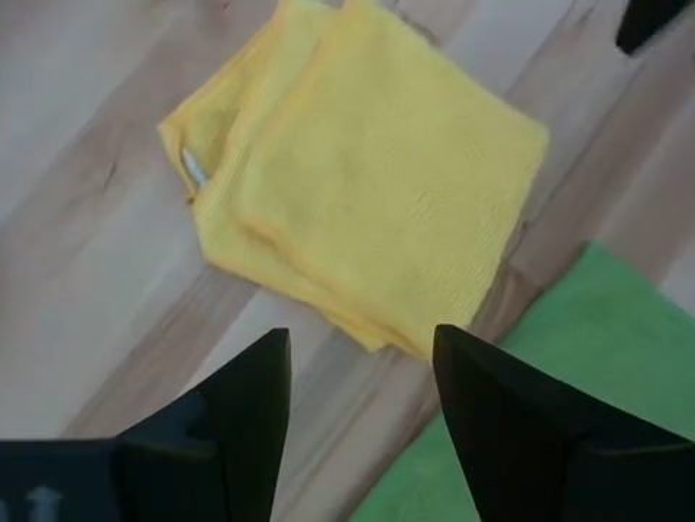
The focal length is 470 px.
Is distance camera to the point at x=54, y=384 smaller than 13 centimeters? no
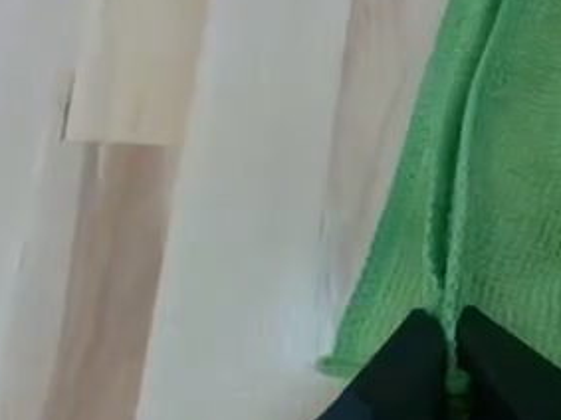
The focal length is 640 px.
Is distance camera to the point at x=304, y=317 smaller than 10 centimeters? no
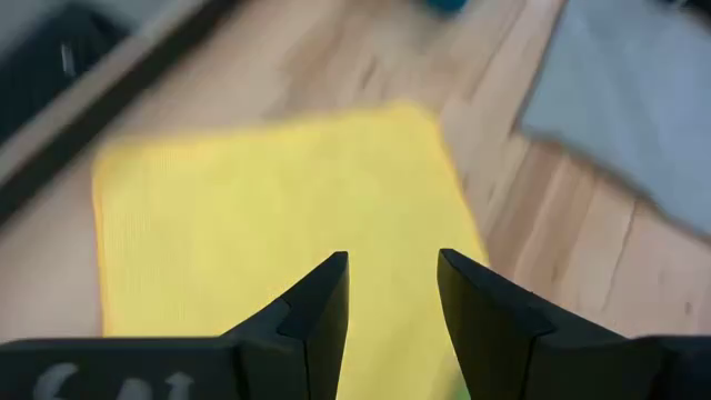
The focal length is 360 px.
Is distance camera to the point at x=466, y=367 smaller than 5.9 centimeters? no
